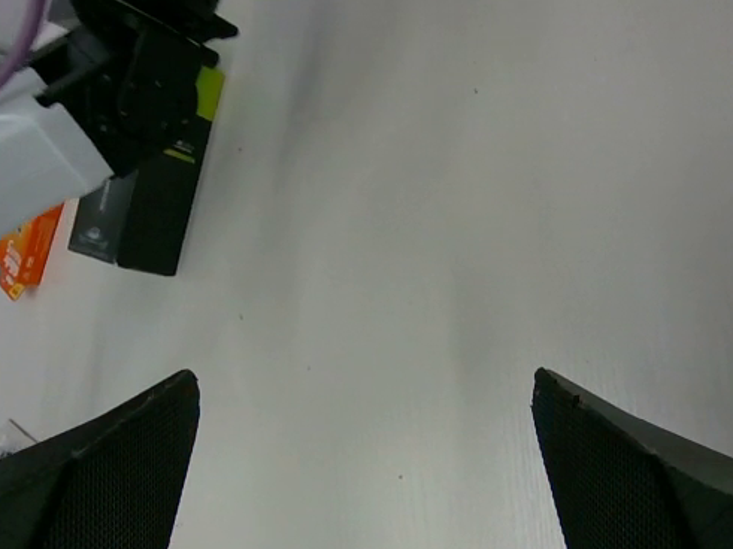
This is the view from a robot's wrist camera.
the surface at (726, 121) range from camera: 9.6 inches.
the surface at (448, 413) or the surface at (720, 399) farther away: The surface at (448, 413).
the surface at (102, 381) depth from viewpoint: 21.7 inches.
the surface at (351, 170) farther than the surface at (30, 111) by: 3.8 inches.
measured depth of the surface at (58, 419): 23.7 inches.
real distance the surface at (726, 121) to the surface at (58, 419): 24.9 inches.
